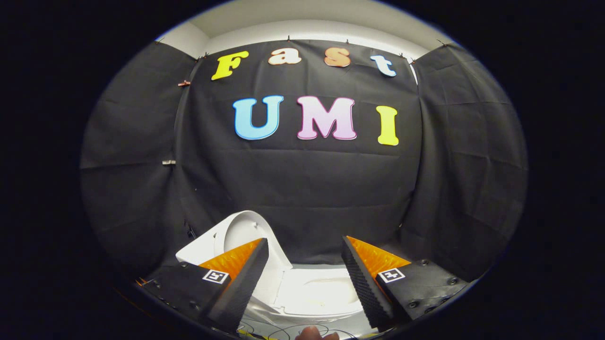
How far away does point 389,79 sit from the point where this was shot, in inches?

32.6

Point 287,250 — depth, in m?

1.026

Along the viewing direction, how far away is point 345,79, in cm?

83.8

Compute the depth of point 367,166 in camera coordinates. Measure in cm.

92.3

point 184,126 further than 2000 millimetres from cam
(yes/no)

No.

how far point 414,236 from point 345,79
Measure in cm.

143.1

